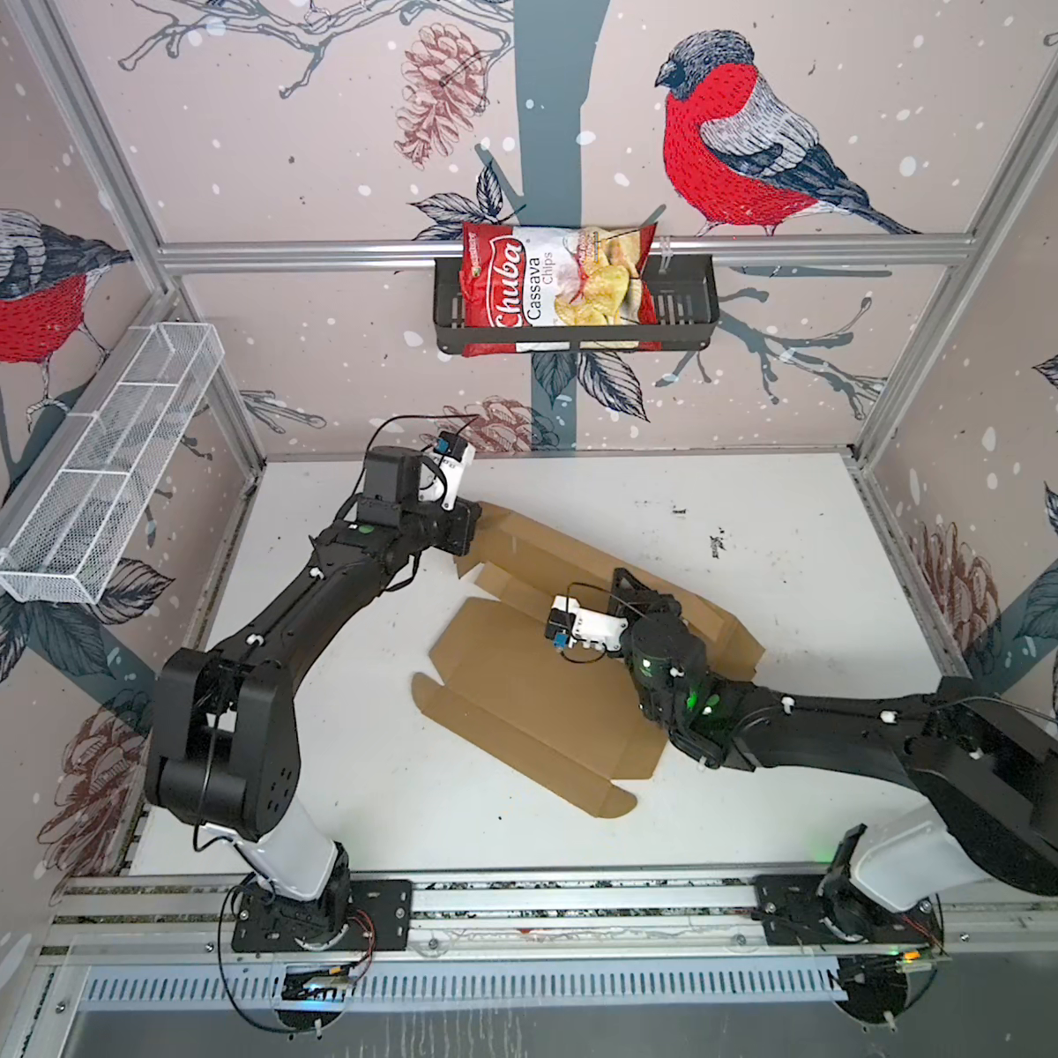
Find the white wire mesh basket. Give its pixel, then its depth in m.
(73, 547), 0.710 m
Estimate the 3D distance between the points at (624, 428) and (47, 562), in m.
0.92
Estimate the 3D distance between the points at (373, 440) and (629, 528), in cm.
56.7
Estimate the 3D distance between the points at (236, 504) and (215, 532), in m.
0.09
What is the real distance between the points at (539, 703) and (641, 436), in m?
0.57
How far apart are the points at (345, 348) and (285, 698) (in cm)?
77.0
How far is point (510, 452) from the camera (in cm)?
126.9
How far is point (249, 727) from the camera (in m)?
0.45
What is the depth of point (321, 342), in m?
1.09
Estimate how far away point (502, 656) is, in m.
0.97
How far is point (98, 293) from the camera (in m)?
0.85
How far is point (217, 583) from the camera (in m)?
1.11
